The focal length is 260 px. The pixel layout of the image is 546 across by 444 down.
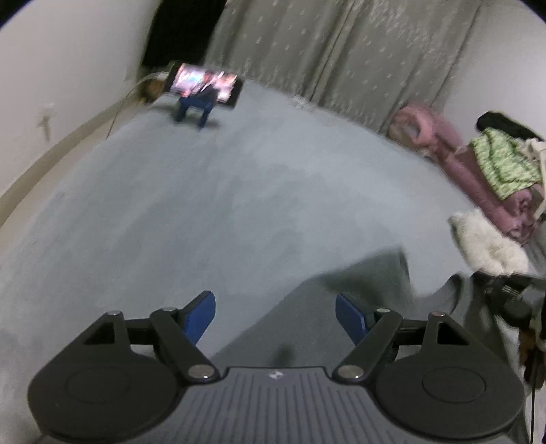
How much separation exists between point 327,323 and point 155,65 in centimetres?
194.1

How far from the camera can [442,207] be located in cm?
71.4

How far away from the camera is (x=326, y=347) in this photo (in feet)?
0.652

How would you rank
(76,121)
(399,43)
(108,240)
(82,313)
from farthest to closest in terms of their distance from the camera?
(399,43) > (76,121) > (108,240) > (82,313)

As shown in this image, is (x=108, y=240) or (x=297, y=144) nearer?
(x=108, y=240)

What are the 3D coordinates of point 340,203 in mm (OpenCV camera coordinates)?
(114, -59, 430)

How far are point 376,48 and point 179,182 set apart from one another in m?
2.237

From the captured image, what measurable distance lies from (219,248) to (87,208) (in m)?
0.149

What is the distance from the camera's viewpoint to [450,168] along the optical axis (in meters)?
1.235

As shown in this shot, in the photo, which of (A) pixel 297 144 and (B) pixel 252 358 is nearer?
(B) pixel 252 358

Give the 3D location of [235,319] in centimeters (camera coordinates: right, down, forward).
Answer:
(-3.2, 6.6, 19.7)

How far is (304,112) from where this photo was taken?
906mm

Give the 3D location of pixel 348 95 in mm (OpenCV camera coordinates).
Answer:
(649, -1235, 1909)

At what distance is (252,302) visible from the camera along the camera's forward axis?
0.710 ft

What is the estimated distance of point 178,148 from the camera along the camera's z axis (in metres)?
0.369

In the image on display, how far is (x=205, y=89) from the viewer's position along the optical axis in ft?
1.487

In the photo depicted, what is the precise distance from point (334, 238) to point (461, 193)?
49.95 inches

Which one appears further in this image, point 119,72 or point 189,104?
point 119,72

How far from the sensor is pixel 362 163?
26.16 inches

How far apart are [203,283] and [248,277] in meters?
0.045

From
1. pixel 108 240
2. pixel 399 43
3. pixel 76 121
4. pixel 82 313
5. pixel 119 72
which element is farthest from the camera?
pixel 399 43

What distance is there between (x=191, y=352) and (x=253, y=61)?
2163mm

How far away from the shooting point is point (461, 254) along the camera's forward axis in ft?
1.658
